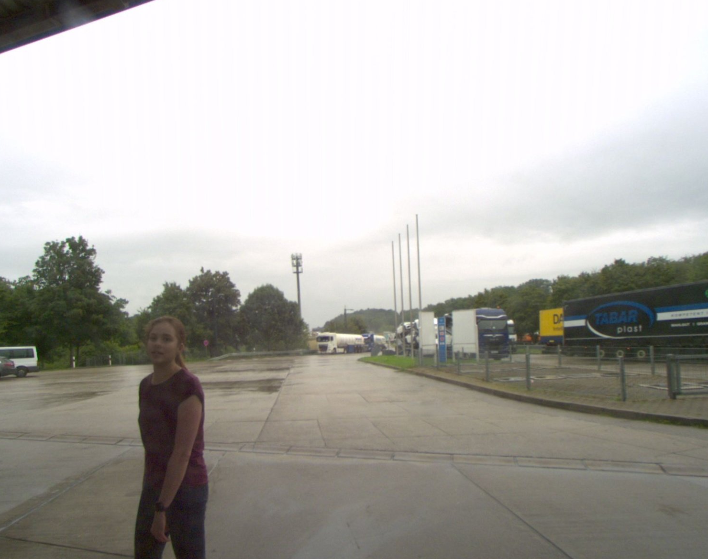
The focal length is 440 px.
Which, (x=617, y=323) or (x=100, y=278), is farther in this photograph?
(x=100, y=278)

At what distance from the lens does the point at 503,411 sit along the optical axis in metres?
9.99

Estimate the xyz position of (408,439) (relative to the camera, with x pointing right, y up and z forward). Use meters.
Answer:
(0.89, -2.69, 7.13)

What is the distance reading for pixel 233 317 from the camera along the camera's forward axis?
192 feet

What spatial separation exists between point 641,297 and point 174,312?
47.6 metres

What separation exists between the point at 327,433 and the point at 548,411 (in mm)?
5208

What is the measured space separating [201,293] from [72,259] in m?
19.6

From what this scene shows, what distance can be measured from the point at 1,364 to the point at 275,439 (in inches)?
986

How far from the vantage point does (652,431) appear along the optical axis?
25.1ft

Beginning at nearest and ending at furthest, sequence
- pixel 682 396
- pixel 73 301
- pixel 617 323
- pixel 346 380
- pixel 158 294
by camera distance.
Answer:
1. pixel 682 396
2. pixel 346 380
3. pixel 617 323
4. pixel 73 301
5. pixel 158 294

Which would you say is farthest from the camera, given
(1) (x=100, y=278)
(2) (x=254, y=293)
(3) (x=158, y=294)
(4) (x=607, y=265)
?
(2) (x=254, y=293)

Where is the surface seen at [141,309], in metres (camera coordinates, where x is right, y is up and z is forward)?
(-28.60, -3.90, 55.67)

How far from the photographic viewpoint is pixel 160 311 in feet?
174

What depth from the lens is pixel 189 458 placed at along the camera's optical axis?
1762mm

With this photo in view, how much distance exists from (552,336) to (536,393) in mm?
29142

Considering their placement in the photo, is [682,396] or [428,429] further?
[682,396]

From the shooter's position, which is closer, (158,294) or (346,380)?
(346,380)

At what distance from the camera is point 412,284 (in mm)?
32441

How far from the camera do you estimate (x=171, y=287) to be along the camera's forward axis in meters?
54.6

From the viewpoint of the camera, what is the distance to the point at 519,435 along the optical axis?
24.4ft

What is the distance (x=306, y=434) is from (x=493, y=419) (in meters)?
4.06

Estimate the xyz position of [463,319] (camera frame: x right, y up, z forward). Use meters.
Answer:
(5.91, -2.32, 24.86)

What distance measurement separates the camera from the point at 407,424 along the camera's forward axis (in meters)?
8.57
